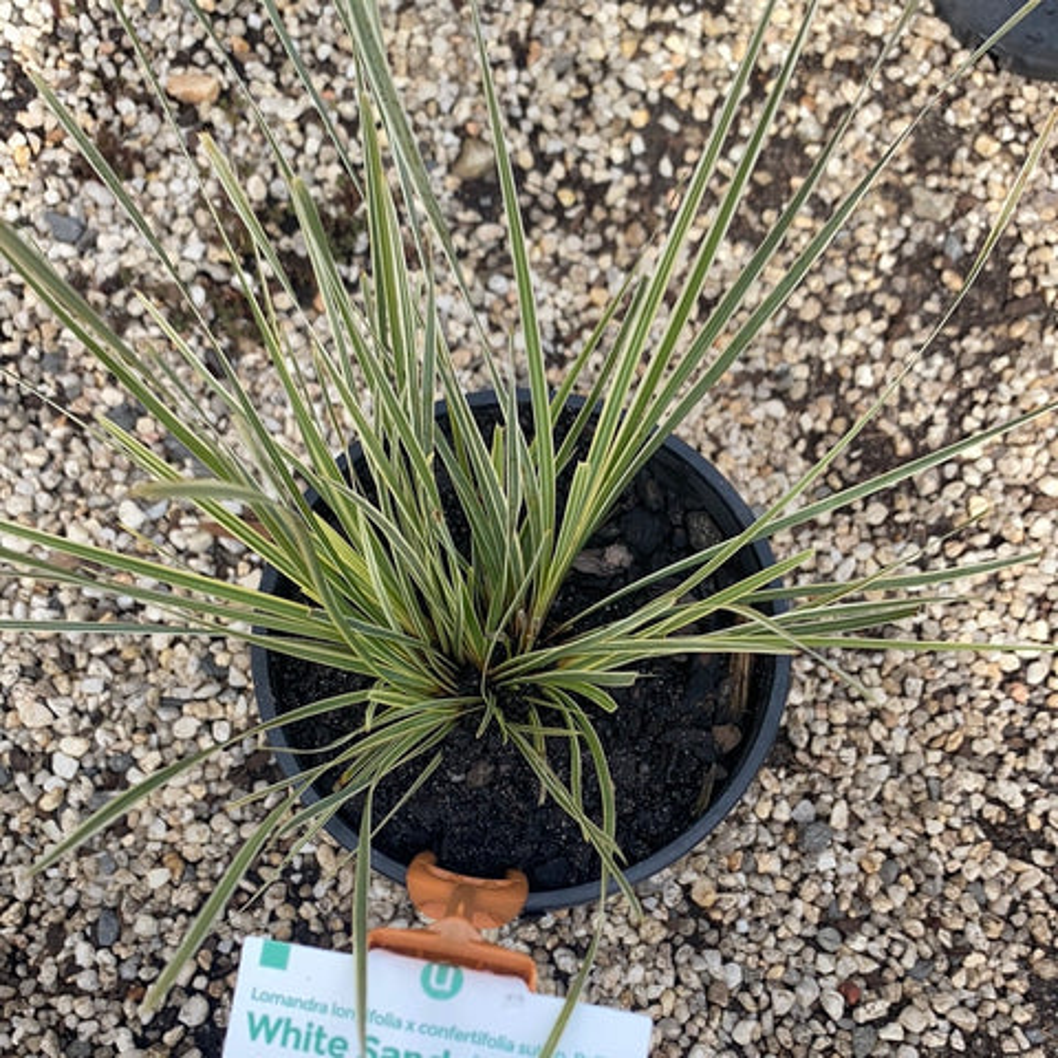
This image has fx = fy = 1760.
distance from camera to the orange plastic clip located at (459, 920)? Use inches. 18.6 inches
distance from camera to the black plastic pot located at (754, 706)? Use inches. 20.6 inches
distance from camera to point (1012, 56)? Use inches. 25.5 inches
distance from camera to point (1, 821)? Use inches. 23.1 inches
